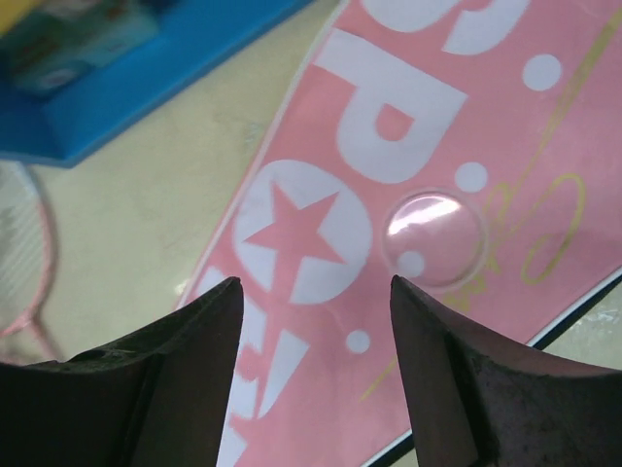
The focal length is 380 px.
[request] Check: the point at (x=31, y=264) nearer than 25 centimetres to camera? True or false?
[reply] False.
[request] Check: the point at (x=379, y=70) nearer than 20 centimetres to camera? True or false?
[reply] False.
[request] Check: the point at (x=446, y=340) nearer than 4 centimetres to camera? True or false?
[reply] False.
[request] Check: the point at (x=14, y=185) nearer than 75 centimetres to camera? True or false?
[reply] True.
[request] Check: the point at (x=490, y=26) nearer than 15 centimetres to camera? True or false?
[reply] False.
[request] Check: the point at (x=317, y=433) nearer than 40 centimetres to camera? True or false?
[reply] True.
